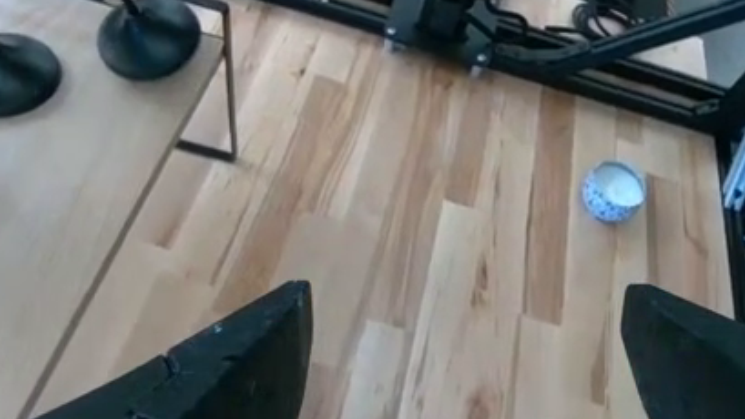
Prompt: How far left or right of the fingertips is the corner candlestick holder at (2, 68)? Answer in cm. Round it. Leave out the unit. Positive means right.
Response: -28

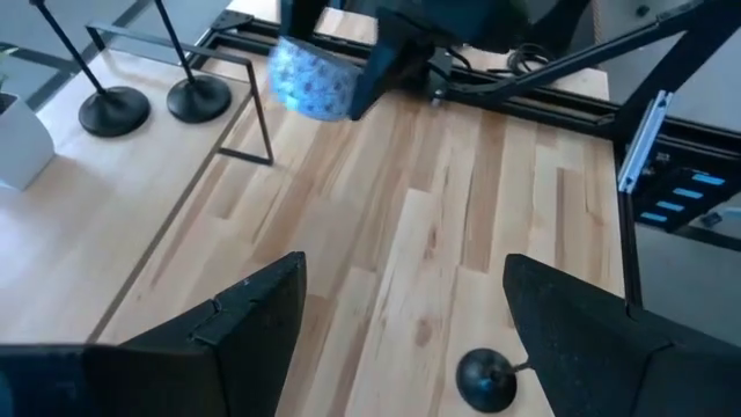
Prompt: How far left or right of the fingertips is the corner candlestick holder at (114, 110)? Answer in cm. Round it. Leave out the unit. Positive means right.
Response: -28

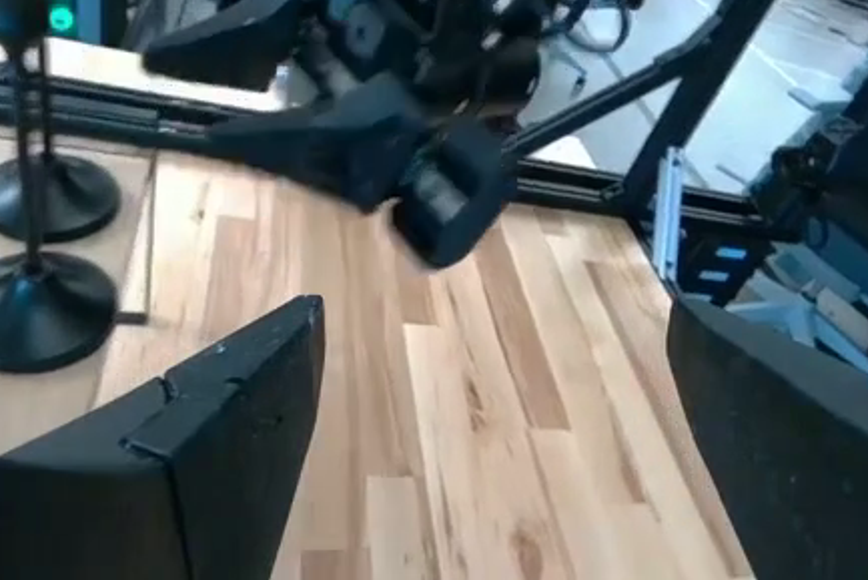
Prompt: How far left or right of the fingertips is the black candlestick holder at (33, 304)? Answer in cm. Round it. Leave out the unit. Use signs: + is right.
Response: -19

